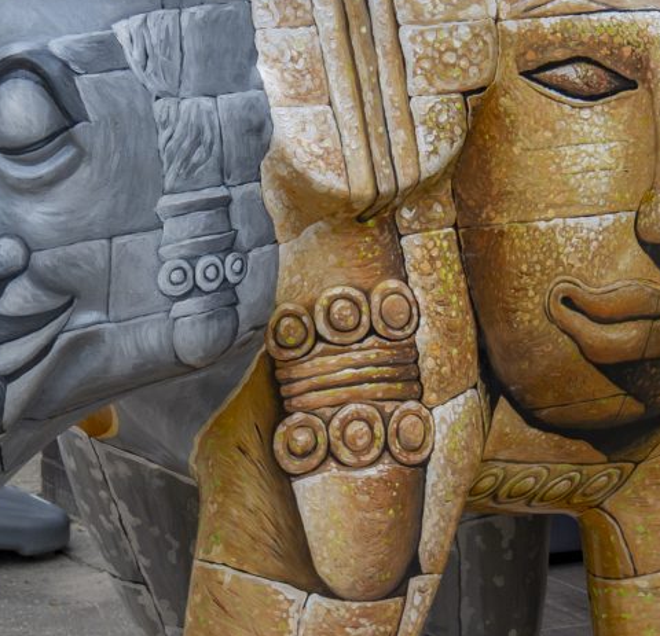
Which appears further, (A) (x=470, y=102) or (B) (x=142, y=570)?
(B) (x=142, y=570)

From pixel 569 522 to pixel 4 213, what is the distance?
399 cm

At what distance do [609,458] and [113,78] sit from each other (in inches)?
39.4

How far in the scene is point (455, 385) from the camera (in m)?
2.93

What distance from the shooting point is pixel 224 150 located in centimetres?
268

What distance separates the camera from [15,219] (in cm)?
259

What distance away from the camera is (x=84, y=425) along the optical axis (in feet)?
10.2

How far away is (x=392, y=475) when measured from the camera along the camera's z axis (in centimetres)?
287

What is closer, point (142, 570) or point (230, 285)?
point (230, 285)

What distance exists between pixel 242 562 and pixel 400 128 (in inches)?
23.1

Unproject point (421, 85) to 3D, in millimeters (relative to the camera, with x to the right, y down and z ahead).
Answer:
(112, -283, 2796)

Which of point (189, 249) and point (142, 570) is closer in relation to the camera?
point (189, 249)

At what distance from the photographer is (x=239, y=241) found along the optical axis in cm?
272

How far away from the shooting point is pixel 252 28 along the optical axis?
8.93 ft

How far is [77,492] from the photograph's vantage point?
3569 millimetres

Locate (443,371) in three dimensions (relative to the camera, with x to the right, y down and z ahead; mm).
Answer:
(145, 69, 2902)

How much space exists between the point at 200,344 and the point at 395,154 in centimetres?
33

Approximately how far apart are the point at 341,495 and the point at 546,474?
0.44 metres

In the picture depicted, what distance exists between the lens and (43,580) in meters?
6.46

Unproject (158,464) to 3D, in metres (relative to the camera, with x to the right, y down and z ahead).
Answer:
(-0.23, 0.20, 3.10)

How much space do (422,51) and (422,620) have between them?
745 mm
